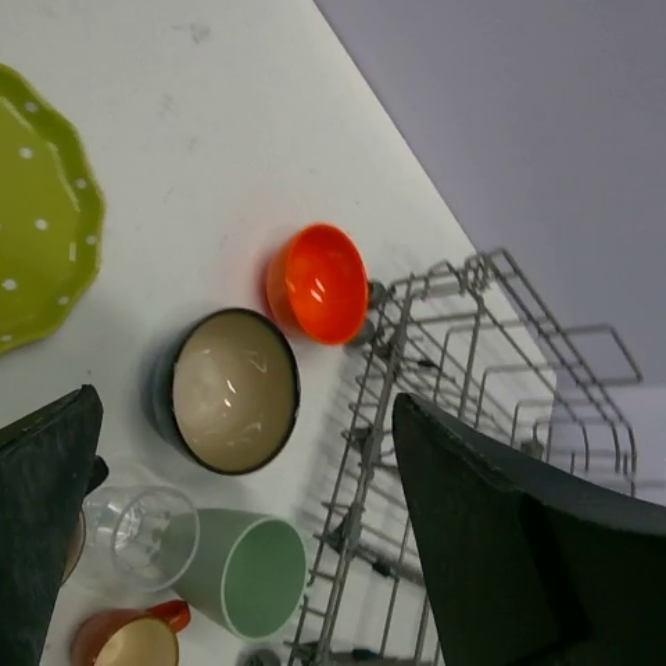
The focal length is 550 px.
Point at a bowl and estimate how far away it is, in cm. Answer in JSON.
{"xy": [315, 283], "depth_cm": 52.6}
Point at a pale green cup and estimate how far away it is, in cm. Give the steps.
Position in the image: (244, 576)
Edges: (194, 558), (303, 592)
Size in pixels = sqrt((303 - 194)^2 + (592 - 558)^2) = 114 px
Physical size: about 8.1 cm
Distance from the camera = focal length * physical size / size in pixels = 550 * 8.1 / 114 = 39.1 cm
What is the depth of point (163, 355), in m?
0.433
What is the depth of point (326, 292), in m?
0.529
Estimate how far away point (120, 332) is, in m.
0.409
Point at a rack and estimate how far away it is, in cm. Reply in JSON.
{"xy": [522, 378], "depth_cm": 87.1}
